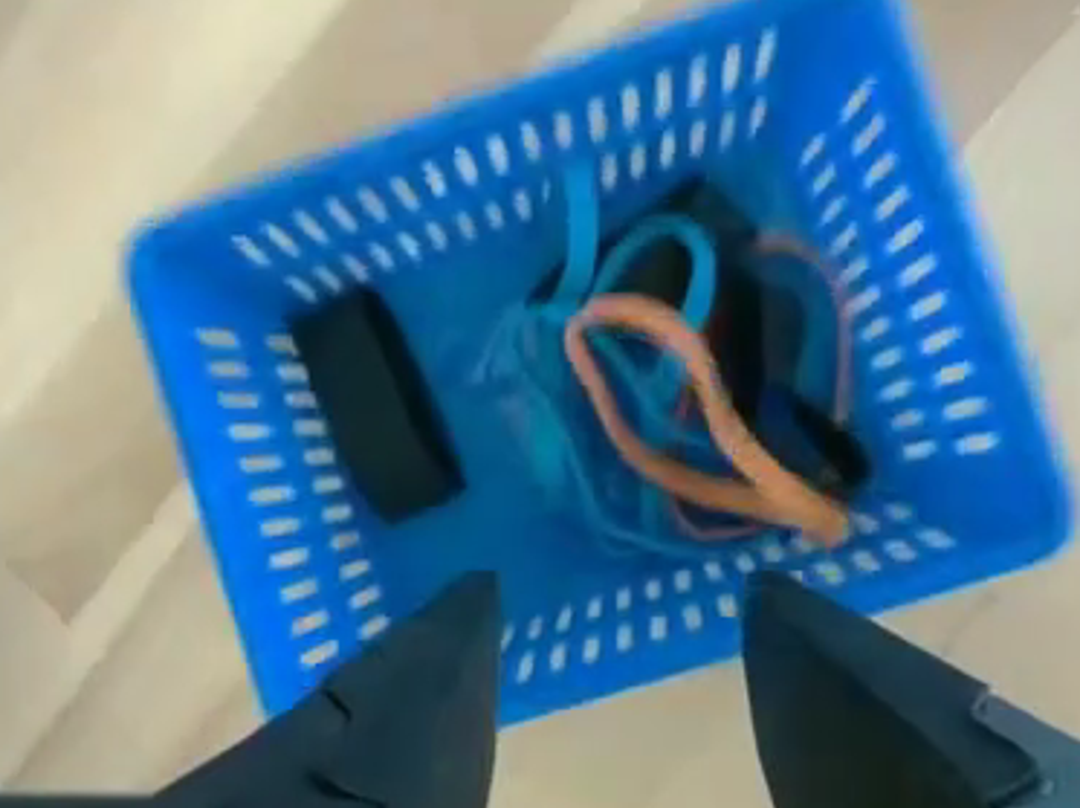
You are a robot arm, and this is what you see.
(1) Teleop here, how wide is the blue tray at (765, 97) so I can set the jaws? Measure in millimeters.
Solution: approx. 151 mm
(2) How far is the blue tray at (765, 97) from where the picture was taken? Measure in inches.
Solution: approx. 8 in
